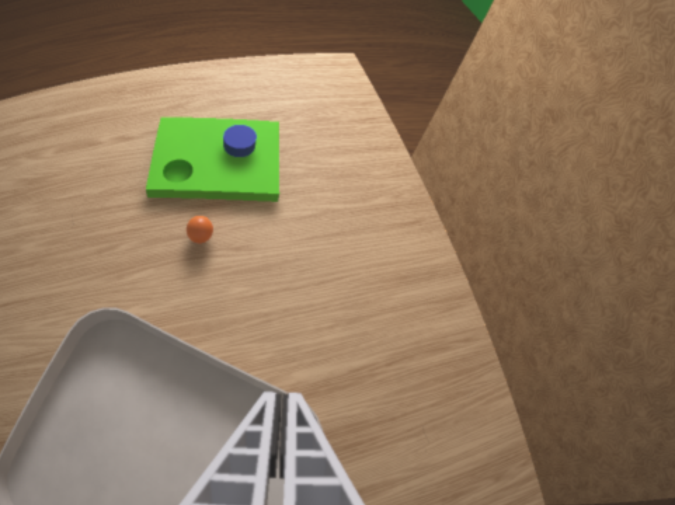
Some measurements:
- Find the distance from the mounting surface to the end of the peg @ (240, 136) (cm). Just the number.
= 1.7
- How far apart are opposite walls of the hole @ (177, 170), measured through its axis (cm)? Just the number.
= 3.7
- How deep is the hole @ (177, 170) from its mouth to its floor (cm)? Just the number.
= 1.3
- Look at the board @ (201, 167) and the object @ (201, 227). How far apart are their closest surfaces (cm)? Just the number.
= 3.8
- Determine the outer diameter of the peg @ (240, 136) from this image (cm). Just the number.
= 4.1
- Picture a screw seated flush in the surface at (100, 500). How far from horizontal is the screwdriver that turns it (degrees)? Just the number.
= 90
